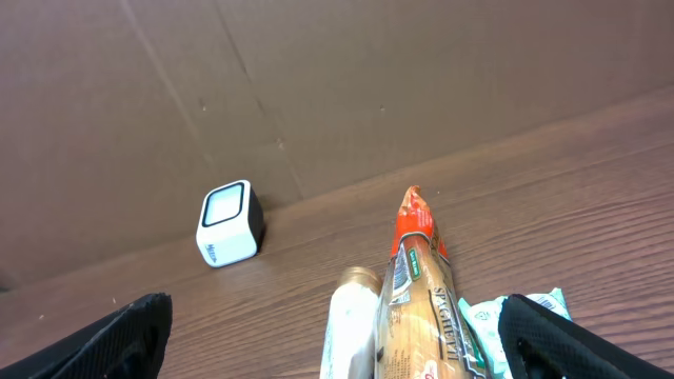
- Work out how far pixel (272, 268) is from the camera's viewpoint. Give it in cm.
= 48.7
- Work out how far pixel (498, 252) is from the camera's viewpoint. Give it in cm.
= 35.8
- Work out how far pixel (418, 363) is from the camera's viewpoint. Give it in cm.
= 22.7
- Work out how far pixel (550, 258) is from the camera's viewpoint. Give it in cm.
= 32.6
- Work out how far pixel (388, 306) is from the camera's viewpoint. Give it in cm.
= 29.2
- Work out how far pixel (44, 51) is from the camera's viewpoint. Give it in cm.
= 59.2
